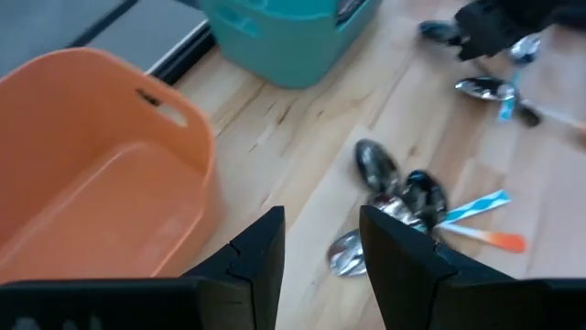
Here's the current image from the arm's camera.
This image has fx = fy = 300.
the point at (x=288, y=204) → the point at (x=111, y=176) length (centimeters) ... 19.3
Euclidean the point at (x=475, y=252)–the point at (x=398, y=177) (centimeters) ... 10.4
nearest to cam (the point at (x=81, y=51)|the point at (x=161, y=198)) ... point at (x=81, y=51)
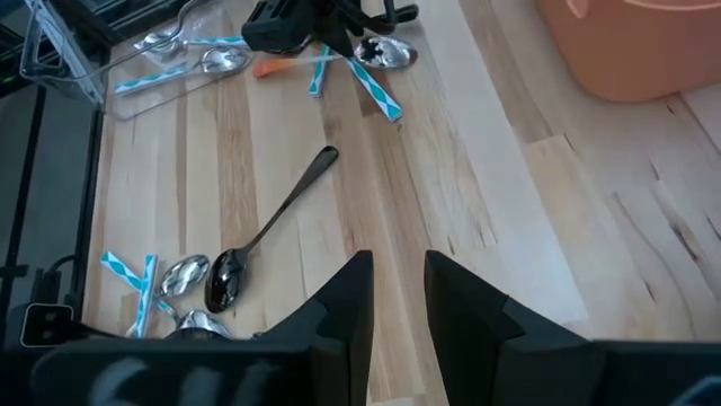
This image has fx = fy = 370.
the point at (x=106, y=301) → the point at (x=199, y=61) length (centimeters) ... 32.0
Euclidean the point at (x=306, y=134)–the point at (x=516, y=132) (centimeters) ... 21.0
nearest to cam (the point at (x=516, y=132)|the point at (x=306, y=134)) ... point at (x=516, y=132)
